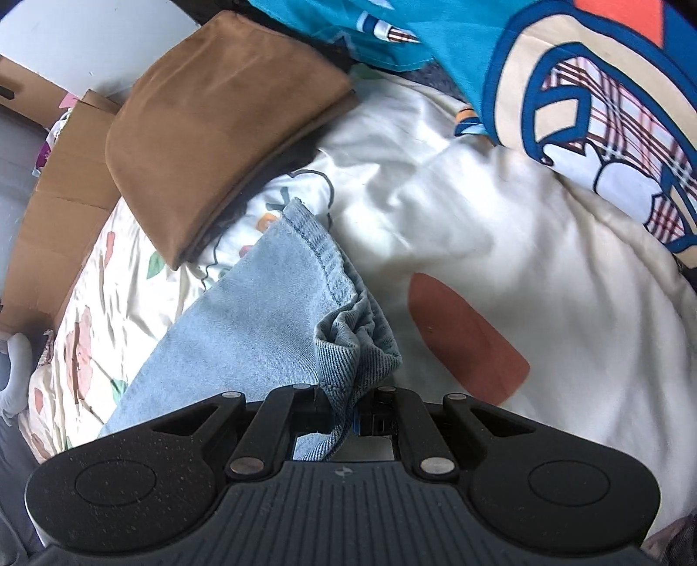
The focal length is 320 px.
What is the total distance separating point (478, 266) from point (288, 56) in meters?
0.28

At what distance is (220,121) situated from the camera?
276 mm

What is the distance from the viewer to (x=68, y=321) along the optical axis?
1.902 ft

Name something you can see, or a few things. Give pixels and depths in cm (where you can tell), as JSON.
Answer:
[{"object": "folded brown suede-like garment", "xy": [209, 144], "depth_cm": 28.1}, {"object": "jeans", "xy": [349, 340]}, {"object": "bedsheet", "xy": [501, 240], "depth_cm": 19.3}]

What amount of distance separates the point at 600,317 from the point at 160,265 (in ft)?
1.56

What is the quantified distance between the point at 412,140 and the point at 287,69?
147 mm

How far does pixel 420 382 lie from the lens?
205 mm

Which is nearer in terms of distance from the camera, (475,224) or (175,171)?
(475,224)

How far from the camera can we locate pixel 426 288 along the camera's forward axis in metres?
0.22

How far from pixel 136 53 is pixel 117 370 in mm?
550

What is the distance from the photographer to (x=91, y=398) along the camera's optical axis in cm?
45.2

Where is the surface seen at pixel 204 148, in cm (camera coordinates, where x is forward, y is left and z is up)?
(28.3, 14.1, 14.7)

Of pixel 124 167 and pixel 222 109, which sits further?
pixel 124 167

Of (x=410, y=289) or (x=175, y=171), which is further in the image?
(x=175, y=171)

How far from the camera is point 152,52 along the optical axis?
379 millimetres

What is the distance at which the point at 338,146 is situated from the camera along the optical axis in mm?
283

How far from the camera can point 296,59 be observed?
0.26m

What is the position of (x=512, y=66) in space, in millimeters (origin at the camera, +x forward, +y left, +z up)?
(143, -104, 140)
